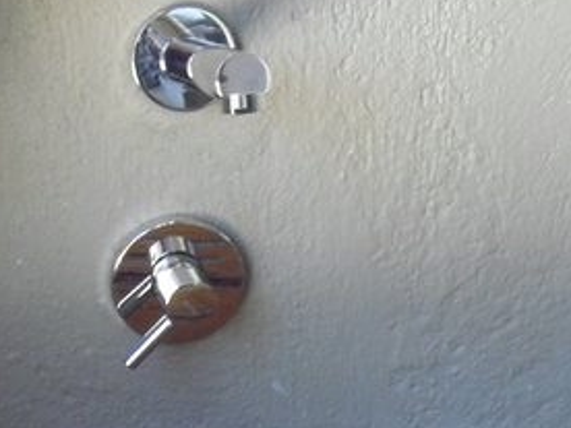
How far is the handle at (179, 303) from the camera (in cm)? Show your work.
Endpoints: (114, 310), (245, 252)
Physical size ≈ 12.0 cm
Size in the image = √((245 − 114)² + (310 − 252)²) = 143 px
Focal length ≈ 1820 px
Depth = focal length × physical size / size in the image = 1820 × 12.0 / 143 = 152.7 cm
